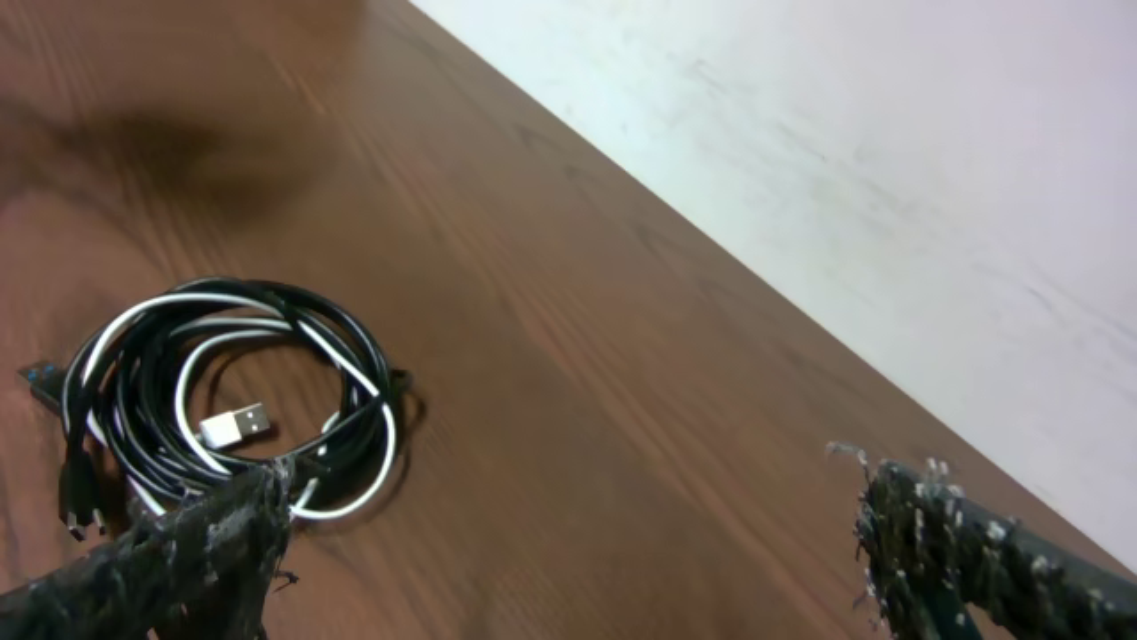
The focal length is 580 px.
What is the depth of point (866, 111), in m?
0.550
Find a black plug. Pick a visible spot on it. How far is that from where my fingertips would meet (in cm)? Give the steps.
Where the fingertips would meet: pixel (561, 528), depth ≈ 9.5 cm
Black plug: pixel (80, 498), depth ≈ 20.8 cm
Forward = object depth - fingertip depth = 20.8 - 9.5 = 11.3 cm
Right of the fingertips ≈ -17.6 cm
Down from the fingertips ≈ 3.1 cm
Total distance = √(forward² + right² + down²) = √(11.3² + (-17.6)² + 3.1²) = 21.1 cm
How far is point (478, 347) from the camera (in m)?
0.372
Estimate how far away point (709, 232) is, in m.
0.678
